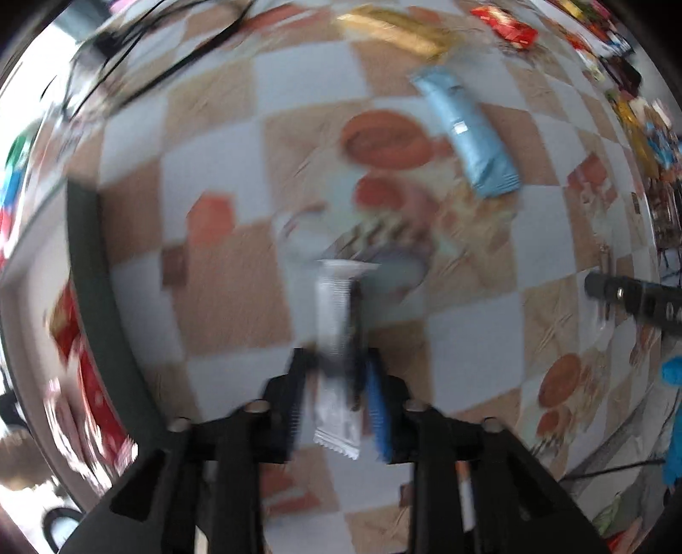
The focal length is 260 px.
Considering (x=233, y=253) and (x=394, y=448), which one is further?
(x=233, y=253)

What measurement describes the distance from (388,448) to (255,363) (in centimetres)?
8.0

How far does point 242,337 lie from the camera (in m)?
0.120

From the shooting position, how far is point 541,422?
0.128m

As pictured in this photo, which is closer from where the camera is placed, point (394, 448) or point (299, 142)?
point (394, 448)

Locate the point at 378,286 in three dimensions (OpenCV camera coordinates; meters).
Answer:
(0.020, -0.002, 0.121)

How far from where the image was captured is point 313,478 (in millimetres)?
125

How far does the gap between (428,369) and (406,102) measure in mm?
145

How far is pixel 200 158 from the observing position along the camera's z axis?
115 mm

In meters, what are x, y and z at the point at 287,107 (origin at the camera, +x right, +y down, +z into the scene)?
(-0.026, -0.098, 0.115)

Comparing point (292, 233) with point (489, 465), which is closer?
point (489, 465)

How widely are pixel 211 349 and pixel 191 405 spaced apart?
0.130 ft

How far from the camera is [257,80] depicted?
4.46 inches

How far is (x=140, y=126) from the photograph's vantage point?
11.3 cm

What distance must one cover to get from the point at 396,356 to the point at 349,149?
0.104m

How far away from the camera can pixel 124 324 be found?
119 millimetres

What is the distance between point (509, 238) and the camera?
0.395ft
